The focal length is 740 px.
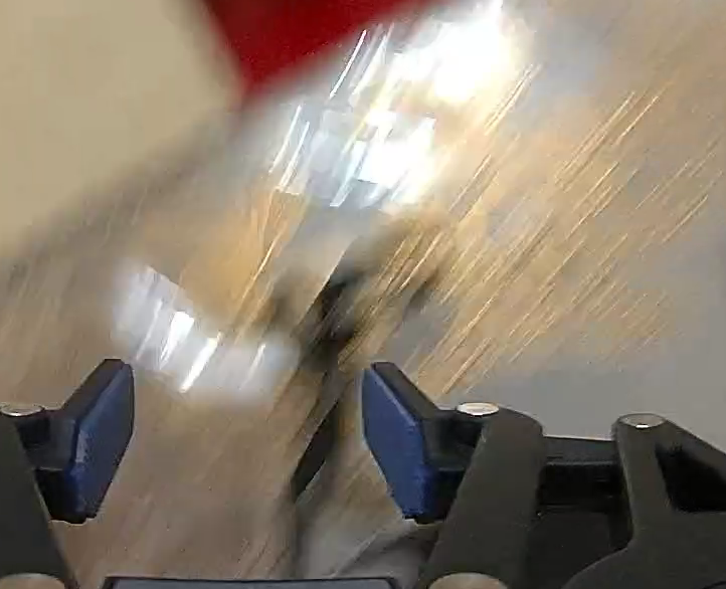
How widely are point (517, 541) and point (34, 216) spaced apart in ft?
4.279

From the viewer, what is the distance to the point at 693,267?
309 millimetres

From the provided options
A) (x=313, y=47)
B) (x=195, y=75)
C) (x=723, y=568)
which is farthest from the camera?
(x=195, y=75)

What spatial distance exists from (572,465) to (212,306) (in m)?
0.261

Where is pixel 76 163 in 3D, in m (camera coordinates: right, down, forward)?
(-0.502, -0.226, 1.244)

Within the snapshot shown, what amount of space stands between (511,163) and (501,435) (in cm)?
25.9

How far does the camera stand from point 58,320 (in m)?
0.338

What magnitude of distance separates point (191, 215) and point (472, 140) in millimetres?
136

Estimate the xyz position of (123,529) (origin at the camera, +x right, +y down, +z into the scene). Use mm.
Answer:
(-100, 105, 305)

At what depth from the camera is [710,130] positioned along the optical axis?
0.327 meters

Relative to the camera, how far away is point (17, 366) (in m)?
0.333

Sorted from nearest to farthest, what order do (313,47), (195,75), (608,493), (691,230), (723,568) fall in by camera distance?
(723,568) → (608,493) → (691,230) → (313,47) → (195,75)

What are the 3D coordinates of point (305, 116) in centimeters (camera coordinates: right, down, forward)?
(-2.7, -8.6, 35.4)

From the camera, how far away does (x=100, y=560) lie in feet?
0.990

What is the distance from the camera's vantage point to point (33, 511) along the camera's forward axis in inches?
2.66

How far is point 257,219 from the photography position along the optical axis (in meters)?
0.341

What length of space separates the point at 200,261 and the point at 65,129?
1075 millimetres

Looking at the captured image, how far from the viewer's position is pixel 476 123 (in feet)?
1.123

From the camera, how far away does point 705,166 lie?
32.2 cm

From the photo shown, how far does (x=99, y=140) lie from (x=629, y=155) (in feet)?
3.657

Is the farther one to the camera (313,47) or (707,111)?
(313,47)

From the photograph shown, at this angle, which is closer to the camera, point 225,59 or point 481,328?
point 481,328
